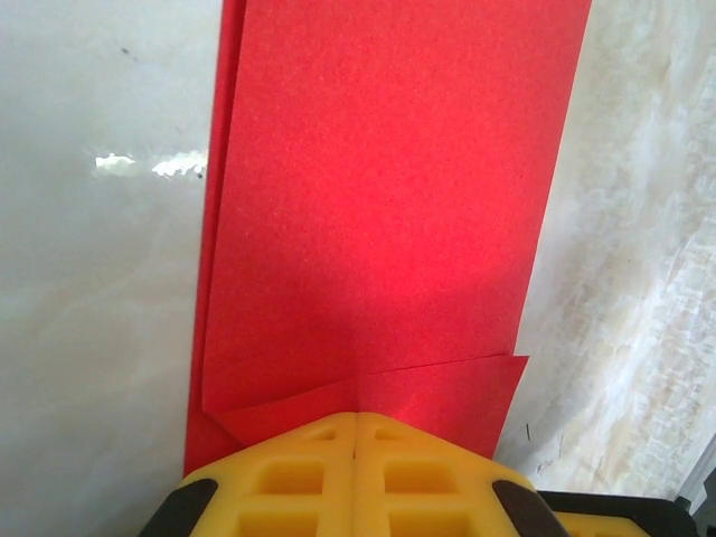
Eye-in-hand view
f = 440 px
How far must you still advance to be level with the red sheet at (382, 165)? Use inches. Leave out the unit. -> 0.5
